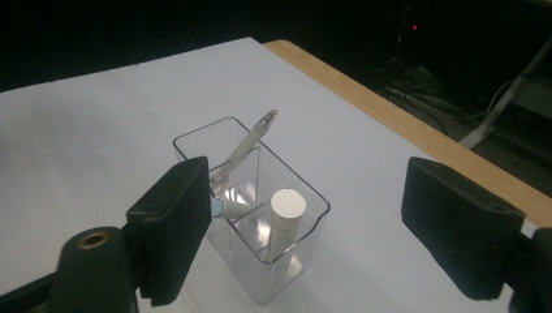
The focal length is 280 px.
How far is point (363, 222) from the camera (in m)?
0.32
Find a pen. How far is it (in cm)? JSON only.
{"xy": [219, 179], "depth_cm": 25.8}
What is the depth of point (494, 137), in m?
1.65
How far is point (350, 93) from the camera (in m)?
0.54
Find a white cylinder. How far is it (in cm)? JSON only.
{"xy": [288, 204], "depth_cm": 21.2}
